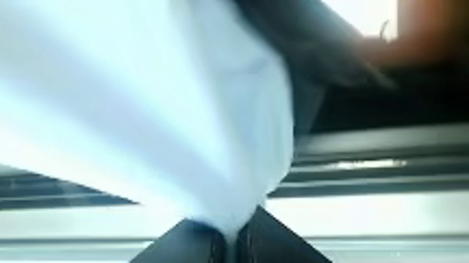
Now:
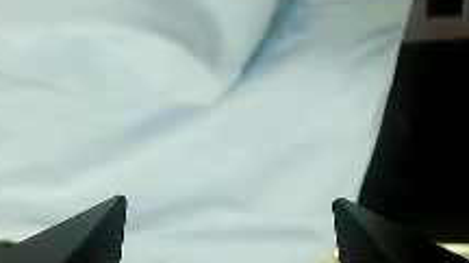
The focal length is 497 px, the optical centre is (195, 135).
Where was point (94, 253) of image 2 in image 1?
on the gripper
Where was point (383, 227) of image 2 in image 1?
on the gripper
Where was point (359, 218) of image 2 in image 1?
on the gripper
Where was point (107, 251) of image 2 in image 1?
on the gripper
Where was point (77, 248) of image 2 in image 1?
on the gripper
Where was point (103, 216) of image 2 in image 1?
on the gripper
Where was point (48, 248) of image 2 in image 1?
on the gripper
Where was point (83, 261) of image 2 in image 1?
on the gripper
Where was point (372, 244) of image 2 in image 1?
on the gripper
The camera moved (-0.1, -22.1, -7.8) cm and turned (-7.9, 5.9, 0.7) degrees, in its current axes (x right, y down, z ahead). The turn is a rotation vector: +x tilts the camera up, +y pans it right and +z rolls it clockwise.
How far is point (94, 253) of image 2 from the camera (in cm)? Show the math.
Match in image 1: it moves with the camera, so can't triangulate
Depth ≈ 14.1 cm
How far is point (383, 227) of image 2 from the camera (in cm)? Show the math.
Match in image 1: it moves with the camera, so can't triangulate
Depth ≈ 14.3 cm
